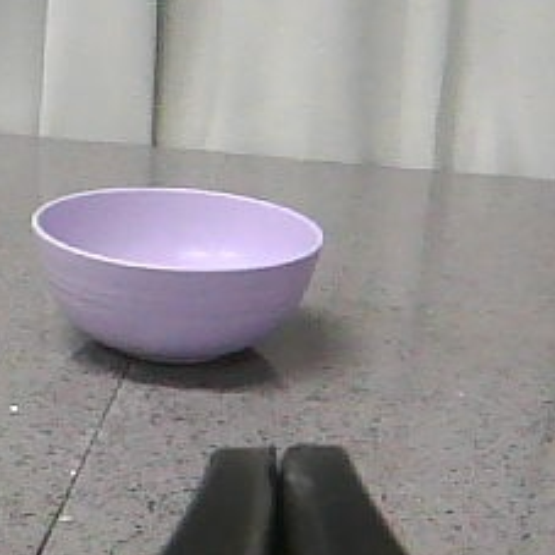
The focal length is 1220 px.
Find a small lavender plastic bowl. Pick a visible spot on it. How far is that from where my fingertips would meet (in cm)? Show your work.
Where the fingertips would meet: at (285, 537), depth ≈ 12.0 cm
Small lavender plastic bowl: at (167, 272), depth ≈ 50.2 cm
Ahead = object depth - fingertip depth = 50.2 - 12.0 = 38.2 cm
Right of the fingertips ≈ -4.8 cm
Down from the fingertips ≈ -1.4 cm
Straight-line distance = √(ahead² + right² + down²) = √(38.2² + (-4.8)² + (-1.4)²) = 38.5 cm
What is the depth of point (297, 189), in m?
0.906
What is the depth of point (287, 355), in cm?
57.7
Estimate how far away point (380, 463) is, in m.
0.476
